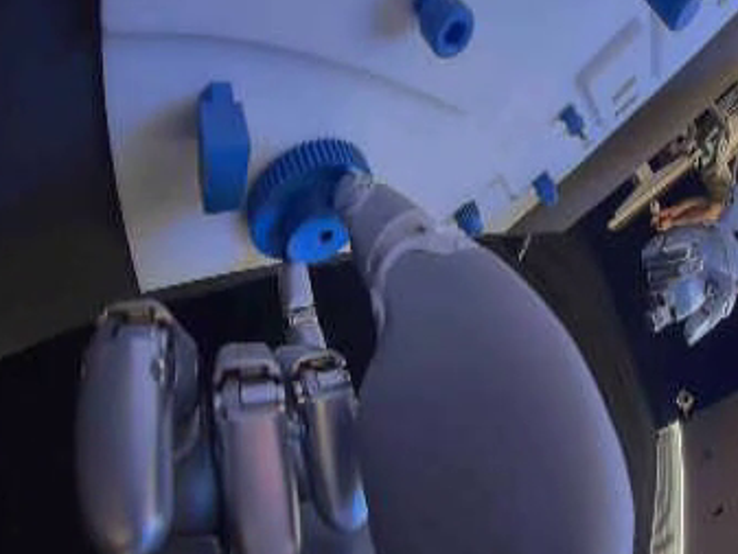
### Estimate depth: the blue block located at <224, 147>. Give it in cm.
6.1 centimetres.

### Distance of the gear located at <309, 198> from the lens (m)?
0.119 metres.

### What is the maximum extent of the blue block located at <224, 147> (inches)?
1.2 inches.

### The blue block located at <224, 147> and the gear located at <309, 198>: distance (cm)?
5.9 centimetres.

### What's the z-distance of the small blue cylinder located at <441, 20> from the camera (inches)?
2.2 inches.

